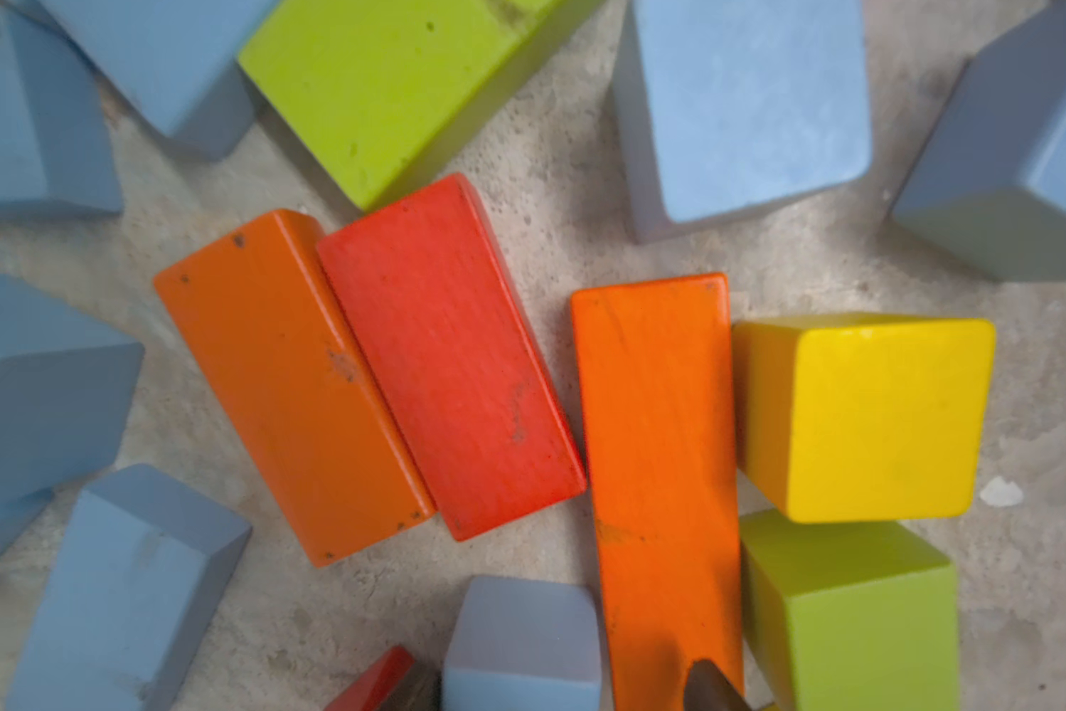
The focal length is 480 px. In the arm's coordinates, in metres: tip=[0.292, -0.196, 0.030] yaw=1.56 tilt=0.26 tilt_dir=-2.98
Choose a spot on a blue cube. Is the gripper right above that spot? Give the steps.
Blue cube: pixel (520, 695)
Where the gripper would land: (567, 672)
Gap right in the image ≈ -0.008 m
Gap up in the image ≈ 0.002 m
Image right, in the arm's axes = (cos(yaw), sin(yaw)) = (cos(1.56), sin(1.56)) = (0.011, 1.000)
Image up, in the arm's axes = (-sin(yaw), cos(yaw)) = (-1.000, 0.011)
Move = gap right × image right + gap up × image up = -0.008 × (0.011, 1.000) + 0.002 × (-1.000, 0.011) = (-0.002, -0.008) m
Target = tip + move = (0.292, -0.196) + (-0.002, -0.008) = (0.290, -0.204) m
Length of the move = √((-0.002)² + (-0.008)²) = 0.008 m
Lined up (within 0.02 m)? 0.008 < 0.02, so yes
